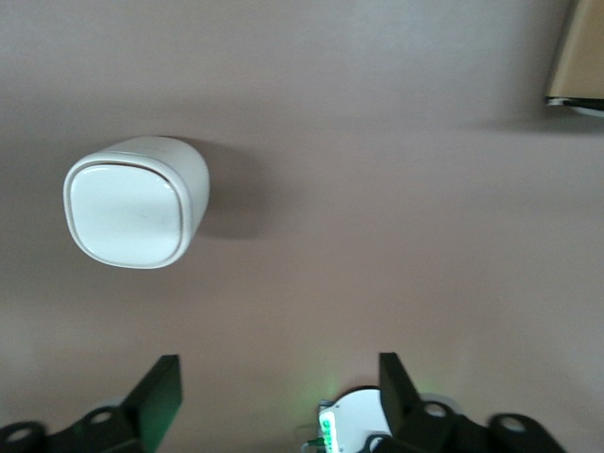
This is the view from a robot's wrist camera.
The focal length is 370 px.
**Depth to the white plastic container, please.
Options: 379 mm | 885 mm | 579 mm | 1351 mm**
379 mm

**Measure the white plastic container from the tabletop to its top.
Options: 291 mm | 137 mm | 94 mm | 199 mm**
137 mm

